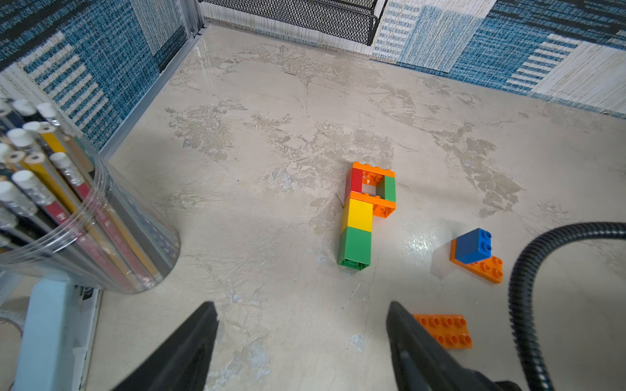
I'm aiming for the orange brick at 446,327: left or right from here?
right
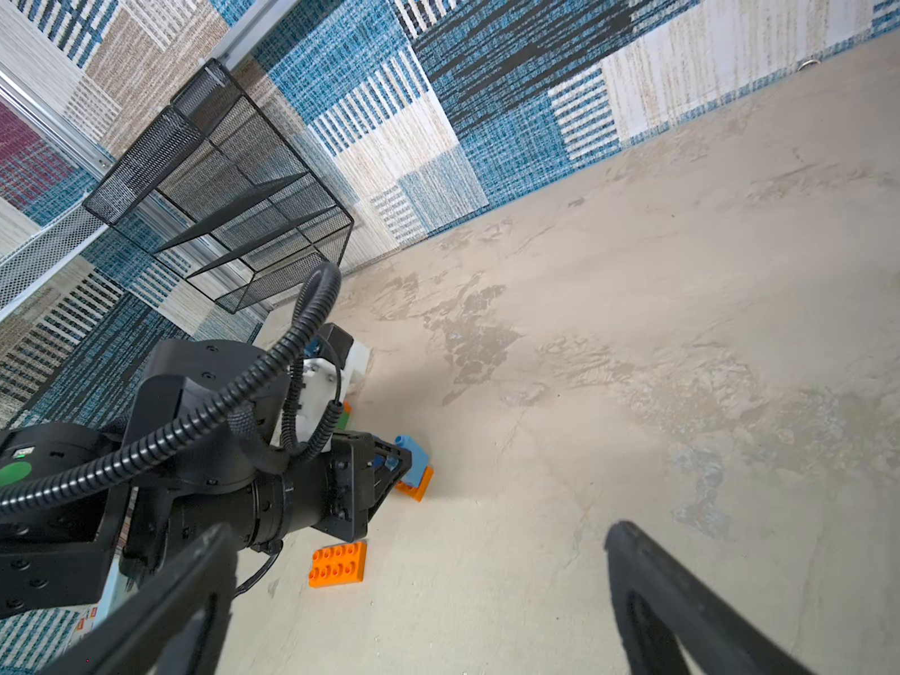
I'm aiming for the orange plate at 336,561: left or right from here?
left
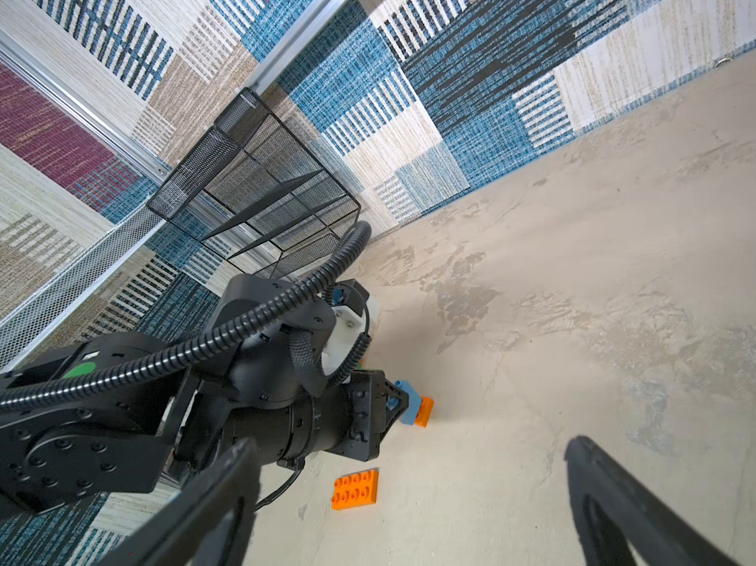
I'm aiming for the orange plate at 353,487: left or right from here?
left
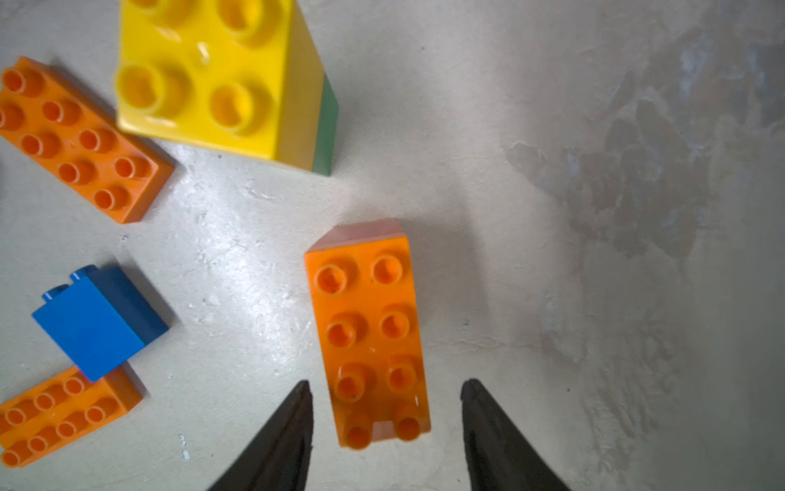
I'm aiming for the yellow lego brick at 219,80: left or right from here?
left
